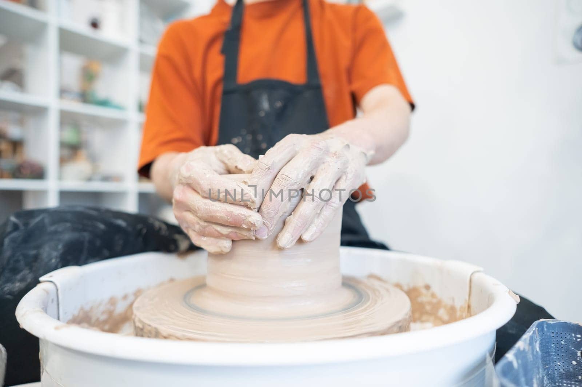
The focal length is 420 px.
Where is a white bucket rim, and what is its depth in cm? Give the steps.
Location: (263, 351)
Edge pixels: (23, 327), (508, 320)
Size in the image = sqrt((508 - 23)^2 + (327 - 320)^2) = 485 px
True size: about 50.0 cm
Distance = focal length * true size / size in the image = 420 * 50.0 / 485 = 43.3 cm
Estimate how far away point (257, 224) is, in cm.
59.9
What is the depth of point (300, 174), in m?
0.595
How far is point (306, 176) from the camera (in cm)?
60.9
